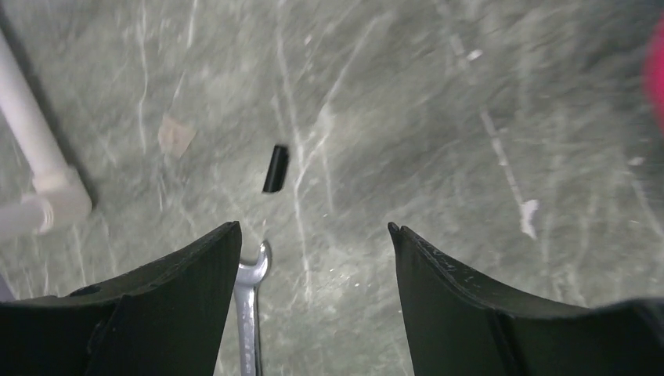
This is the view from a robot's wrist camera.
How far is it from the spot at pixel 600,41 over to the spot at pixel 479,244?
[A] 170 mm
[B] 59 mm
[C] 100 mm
[A]
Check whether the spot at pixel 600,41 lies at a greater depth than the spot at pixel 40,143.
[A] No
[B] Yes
[A]
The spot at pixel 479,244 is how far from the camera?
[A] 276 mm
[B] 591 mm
[A]
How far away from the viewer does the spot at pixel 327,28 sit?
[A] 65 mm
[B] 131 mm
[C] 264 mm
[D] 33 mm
[C]
